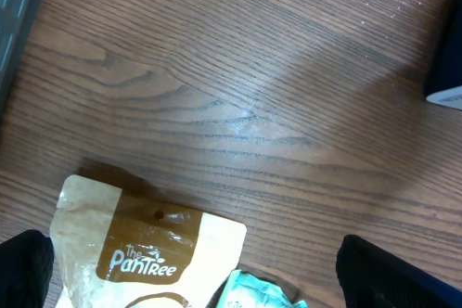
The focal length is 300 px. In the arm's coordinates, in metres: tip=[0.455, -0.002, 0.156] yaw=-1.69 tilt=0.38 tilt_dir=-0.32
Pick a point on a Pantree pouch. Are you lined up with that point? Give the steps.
Pantree pouch: at (147, 251)
Where the gripper would land: (175, 166)
Gap right in the image ≈ -0.021 m
Gap up in the image ≈ -0.061 m
Image right, in the arm's axes = (cos(yaw), sin(yaw)) = (cos(-1.69), sin(-1.69)) = (-0.119, -0.993)
Image up, in the arm's axes = (-sin(yaw), cos(yaw)) = (0.993, -0.119)
Move = gap right × image right + gap up × image up = -0.021 × (-0.119, -0.993) + (-0.061) × (0.993, -0.119) = (-0.058, 0.028) m
Goal = tip + move = (0.455, -0.002) + (-0.058, 0.028) = (0.397, 0.026) m
Distance to move = √((-0.058)² + 0.028²) = 0.064 m
Lined up (within 0.02 m)? 0.064 ≥ 0.02, so no
